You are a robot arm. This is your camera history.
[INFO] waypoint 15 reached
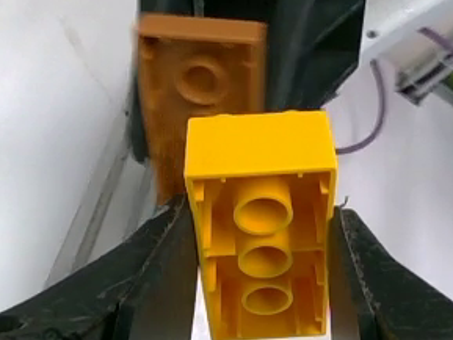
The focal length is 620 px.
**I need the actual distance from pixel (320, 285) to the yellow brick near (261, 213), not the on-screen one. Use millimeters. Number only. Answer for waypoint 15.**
28

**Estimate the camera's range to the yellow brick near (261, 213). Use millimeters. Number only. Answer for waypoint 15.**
138

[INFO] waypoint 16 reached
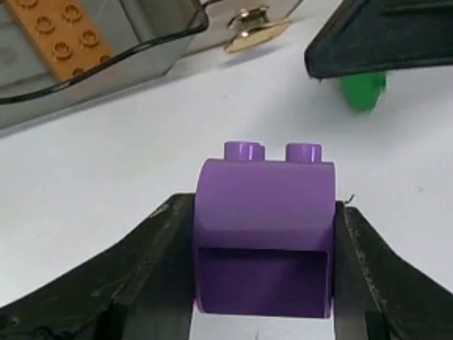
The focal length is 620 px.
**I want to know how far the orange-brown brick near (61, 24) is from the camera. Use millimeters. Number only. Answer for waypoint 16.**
324

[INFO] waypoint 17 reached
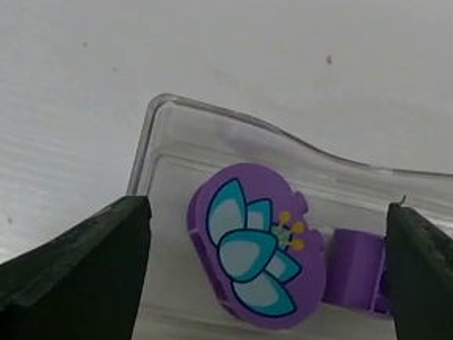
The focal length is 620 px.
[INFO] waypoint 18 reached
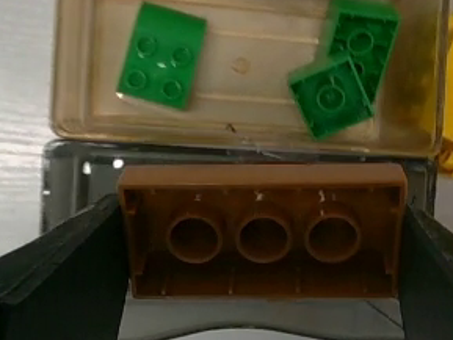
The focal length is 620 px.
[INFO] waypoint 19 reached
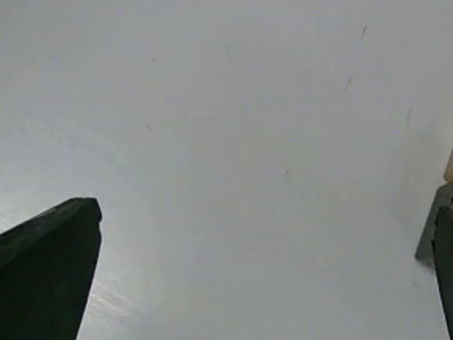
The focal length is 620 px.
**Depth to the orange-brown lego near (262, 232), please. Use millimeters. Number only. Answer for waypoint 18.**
141

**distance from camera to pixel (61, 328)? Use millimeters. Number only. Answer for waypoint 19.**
132

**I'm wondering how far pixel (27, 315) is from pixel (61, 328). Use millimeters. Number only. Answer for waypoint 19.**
19

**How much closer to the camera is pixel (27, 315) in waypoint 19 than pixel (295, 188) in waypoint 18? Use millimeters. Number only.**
21

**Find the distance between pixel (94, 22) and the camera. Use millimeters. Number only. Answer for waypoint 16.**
343

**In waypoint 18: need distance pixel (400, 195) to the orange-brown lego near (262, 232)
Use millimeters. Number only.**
32

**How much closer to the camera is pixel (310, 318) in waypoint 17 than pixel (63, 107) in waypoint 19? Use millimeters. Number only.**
212

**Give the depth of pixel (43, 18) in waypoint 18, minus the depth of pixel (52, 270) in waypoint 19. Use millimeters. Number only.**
171

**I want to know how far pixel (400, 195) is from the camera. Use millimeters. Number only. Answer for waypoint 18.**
135

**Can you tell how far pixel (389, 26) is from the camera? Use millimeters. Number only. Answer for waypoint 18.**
282

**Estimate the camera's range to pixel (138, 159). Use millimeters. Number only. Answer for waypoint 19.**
476

